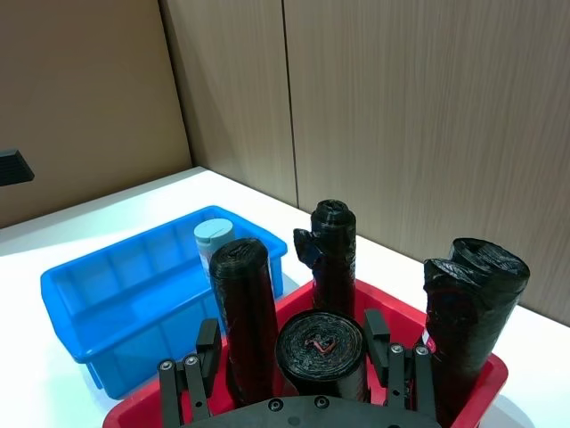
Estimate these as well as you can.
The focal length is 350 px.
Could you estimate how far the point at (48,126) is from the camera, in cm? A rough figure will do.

About 70 cm from the camera.

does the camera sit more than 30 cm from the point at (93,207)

yep

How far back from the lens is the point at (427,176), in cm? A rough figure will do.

43 cm, roughly.

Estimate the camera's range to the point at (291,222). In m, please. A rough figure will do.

Close to 0.61 m.

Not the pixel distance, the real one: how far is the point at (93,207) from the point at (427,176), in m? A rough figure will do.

It's about 0.66 m.

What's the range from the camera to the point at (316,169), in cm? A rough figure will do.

58 cm, roughly.

